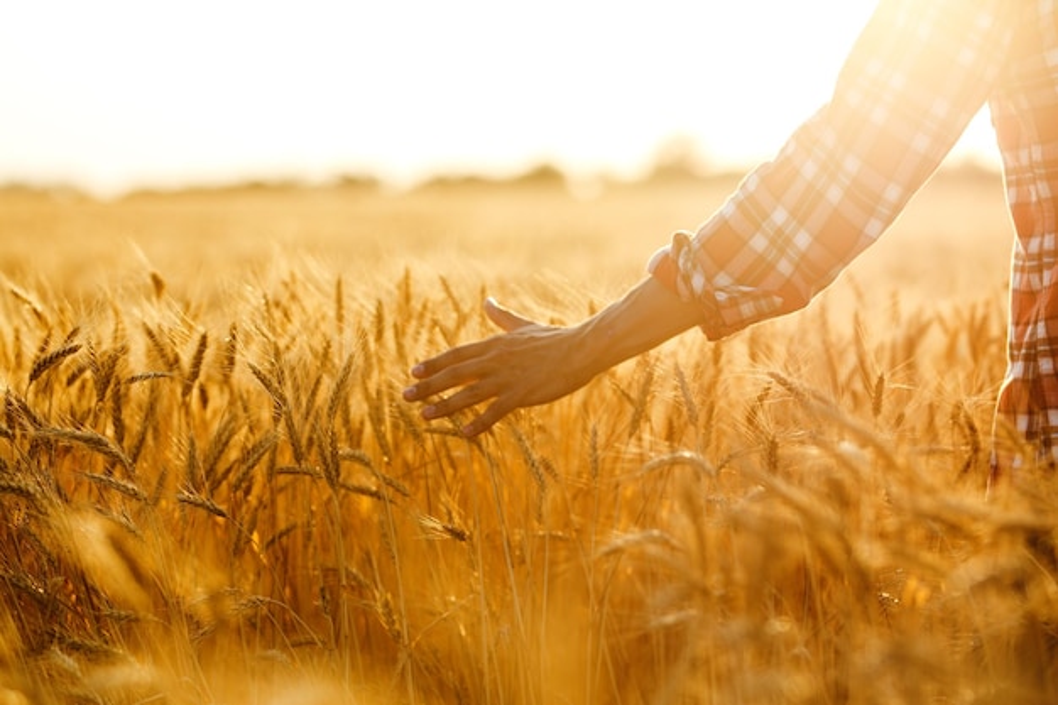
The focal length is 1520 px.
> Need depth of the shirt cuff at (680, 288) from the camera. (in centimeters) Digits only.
155.2
